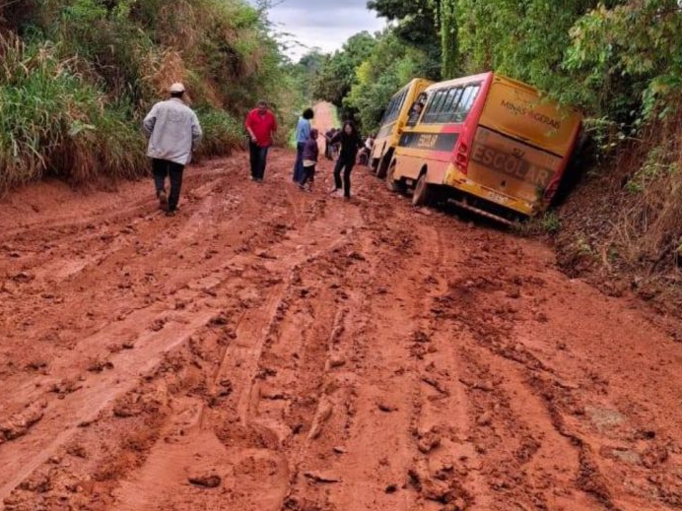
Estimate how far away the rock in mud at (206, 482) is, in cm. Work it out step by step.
Opposite edges: (188, 482), (221, 479)
True span: about 14.0 cm
Span in the image = sqrt((221 - 188)^2 + (482 - 479)^2) = 33 px
Focal length: about 740 px
Depth = focal length * true span / span in the image = 740 * 14.0 / 33 = 313.9 cm
